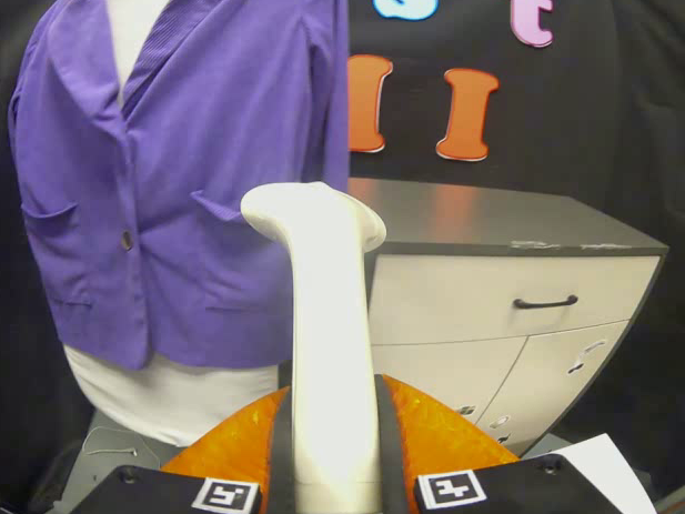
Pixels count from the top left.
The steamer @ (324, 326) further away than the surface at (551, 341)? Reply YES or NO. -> NO
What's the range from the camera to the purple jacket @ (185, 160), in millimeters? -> approximately 336 millimeters
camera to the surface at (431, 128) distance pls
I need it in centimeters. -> approximately 96.6 centimeters
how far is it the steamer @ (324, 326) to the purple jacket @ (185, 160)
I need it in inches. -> approximately 11.6 inches
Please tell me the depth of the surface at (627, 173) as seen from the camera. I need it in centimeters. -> approximately 93.2 centimeters
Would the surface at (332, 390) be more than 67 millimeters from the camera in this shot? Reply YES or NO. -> YES
